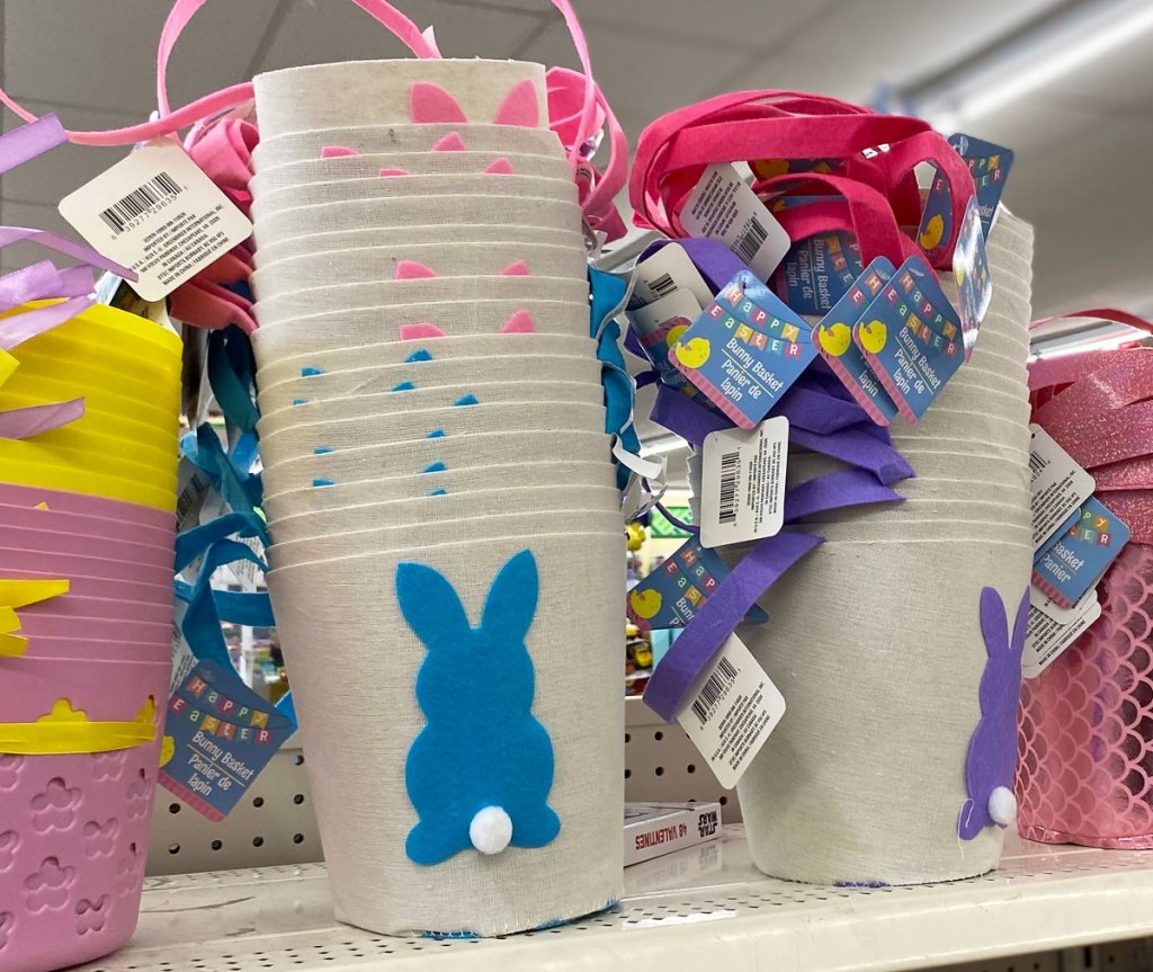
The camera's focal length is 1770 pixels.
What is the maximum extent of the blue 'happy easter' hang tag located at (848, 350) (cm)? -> 6.2 cm
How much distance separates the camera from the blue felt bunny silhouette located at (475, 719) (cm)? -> 65.6 cm
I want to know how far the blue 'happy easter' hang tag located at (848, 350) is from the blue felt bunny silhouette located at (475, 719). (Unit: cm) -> 20.8 cm
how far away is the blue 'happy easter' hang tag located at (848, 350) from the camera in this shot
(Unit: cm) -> 70.6 cm
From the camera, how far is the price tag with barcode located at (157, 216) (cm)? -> 68.1 cm
